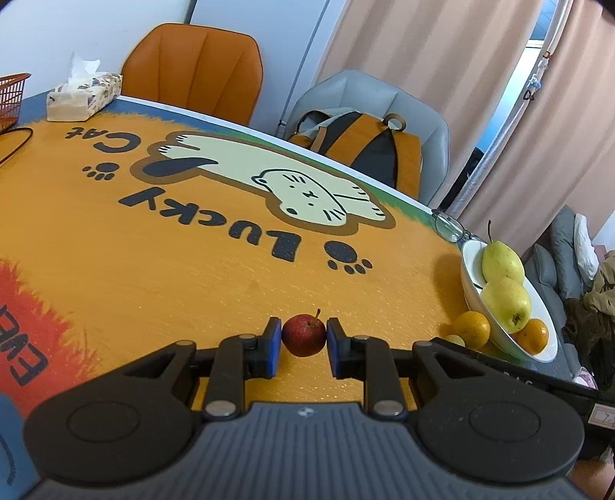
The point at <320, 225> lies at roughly 312 mm from the camera.
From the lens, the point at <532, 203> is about 1401 mm away.
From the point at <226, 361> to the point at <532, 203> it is 2037 mm.
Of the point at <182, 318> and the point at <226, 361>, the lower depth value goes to the point at <226, 361>.
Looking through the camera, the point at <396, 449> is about 46 mm away.
